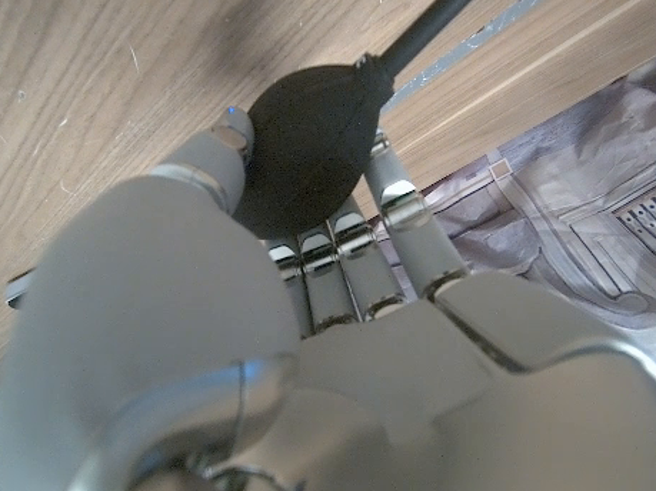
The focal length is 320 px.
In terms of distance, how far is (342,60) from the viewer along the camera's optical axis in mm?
234

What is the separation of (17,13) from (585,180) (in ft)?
1.957

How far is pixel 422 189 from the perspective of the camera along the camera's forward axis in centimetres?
55.7

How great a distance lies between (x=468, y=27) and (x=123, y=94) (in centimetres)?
24.7

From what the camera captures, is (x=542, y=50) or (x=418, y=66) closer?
(x=418, y=66)

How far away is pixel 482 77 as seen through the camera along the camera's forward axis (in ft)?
1.040

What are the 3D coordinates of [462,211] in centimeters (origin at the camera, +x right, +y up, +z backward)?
(21.5, 4.9, -52.5)

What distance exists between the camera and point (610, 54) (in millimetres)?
372

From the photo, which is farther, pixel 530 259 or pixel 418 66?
pixel 530 259

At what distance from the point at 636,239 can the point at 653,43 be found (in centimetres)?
20.8

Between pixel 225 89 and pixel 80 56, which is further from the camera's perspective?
pixel 225 89

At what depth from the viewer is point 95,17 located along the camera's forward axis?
0.499 ft

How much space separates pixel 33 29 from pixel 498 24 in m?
0.302

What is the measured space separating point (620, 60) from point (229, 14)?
460mm

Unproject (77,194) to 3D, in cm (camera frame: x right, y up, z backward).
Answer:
(-20.2, 3.8, -25.1)

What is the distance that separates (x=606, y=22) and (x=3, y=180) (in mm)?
516

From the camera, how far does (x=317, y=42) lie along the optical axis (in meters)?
0.211

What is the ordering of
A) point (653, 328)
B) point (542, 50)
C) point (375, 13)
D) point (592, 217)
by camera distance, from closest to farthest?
point (375, 13) < point (542, 50) < point (653, 328) < point (592, 217)

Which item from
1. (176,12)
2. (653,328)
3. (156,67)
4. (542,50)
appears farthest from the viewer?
(653,328)

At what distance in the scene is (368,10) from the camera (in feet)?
0.674

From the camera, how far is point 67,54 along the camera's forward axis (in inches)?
6.35

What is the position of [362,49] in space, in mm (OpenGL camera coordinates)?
(24, 128, -231)

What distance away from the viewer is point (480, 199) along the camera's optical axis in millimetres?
515
